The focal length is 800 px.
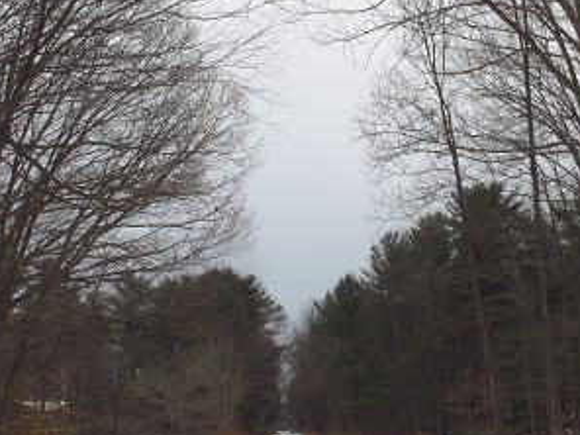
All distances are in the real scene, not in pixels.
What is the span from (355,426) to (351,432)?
589 centimetres

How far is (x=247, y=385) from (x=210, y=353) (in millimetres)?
12882

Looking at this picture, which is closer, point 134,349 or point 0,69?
point 0,69

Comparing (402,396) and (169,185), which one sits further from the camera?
(402,396)

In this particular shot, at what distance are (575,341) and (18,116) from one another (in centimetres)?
2514

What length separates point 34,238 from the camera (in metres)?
15.1

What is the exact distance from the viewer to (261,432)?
6559cm

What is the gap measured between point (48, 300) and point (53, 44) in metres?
4.20

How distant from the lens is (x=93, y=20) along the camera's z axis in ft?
29.2

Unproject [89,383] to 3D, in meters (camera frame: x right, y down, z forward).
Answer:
(-7.22, 5.88, 29.10)

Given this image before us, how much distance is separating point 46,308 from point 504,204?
42.1 feet

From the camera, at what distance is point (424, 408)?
1808 inches

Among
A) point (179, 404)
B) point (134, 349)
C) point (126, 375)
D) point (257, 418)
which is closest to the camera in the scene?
point (134, 349)

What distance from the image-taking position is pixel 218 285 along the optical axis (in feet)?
60.2

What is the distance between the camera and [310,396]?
71801 millimetres

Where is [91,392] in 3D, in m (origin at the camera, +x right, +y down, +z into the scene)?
(-7.31, 6.37, 29.80)

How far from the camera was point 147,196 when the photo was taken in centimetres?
1119

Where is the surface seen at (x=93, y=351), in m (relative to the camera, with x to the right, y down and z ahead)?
(-6.66, 4.47, 27.27)

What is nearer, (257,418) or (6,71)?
(6,71)

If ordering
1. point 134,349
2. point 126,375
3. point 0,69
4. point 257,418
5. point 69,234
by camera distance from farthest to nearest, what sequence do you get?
1. point 257,418
2. point 126,375
3. point 134,349
4. point 69,234
5. point 0,69

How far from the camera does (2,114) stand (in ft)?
29.4

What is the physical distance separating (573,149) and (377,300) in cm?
3932

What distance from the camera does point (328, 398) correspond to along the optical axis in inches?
2322
